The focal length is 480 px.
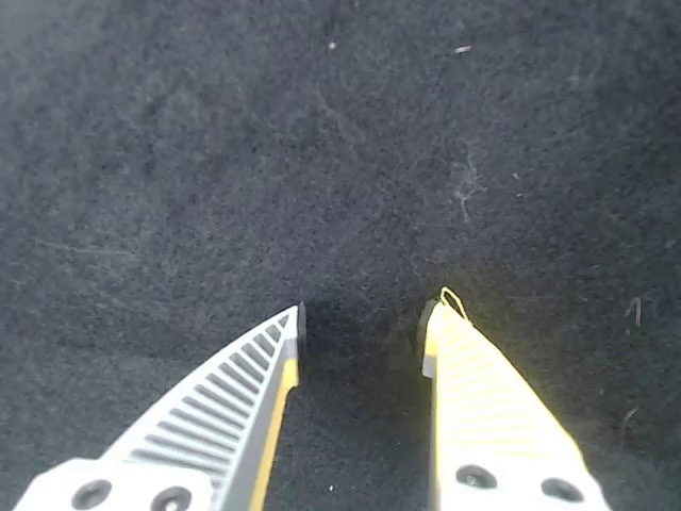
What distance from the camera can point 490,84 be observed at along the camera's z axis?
0.101 meters

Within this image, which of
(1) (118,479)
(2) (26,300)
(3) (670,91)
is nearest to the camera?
(1) (118,479)

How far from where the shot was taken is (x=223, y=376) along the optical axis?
0.096 meters

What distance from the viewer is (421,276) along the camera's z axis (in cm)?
11.4

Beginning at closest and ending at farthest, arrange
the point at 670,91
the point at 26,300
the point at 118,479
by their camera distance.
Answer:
the point at 118,479, the point at 670,91, the point at 26,300

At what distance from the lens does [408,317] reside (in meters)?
0.118

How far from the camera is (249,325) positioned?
120 mm

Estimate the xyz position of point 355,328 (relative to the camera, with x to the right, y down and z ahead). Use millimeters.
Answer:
(7, 19, 119)

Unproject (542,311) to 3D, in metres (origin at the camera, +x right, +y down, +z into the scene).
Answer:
(0.050, 0.015, 0.115)

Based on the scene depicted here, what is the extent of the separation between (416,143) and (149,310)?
76 millimetres

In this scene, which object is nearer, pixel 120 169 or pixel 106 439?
pixel 120 169

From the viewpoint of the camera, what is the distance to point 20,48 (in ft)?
0.343

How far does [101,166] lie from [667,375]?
143mm

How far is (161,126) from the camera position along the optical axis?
0.108 meters

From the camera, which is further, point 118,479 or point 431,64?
point 431,64

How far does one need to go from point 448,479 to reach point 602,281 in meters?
0.067

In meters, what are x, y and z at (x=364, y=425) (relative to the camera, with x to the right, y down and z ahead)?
(0.009, 0.046, 0.127)

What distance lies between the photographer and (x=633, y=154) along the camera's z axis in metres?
0.103

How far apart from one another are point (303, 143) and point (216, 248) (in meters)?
0.033

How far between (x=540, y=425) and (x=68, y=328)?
110 mm

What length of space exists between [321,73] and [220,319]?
63 mm

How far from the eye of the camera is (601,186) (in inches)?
4.16

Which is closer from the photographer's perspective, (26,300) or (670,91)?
(670,91)
